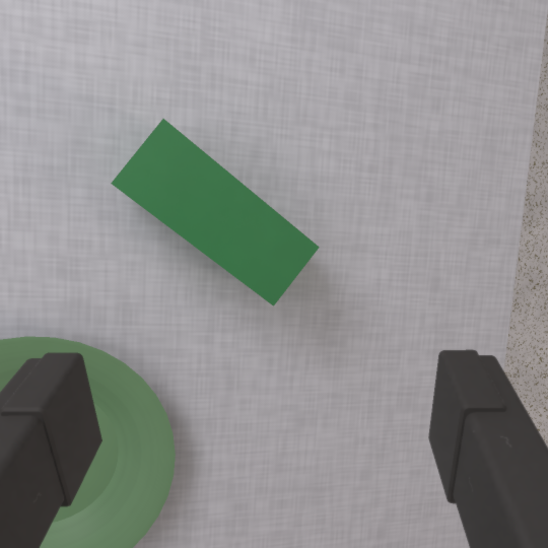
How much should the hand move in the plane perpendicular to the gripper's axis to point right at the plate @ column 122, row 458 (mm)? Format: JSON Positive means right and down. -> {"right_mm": -113, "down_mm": 182}
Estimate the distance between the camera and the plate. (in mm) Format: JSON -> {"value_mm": 343}
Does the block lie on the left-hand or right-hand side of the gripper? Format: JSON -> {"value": "left"}
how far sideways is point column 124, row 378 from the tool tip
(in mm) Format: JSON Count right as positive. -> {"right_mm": -104}
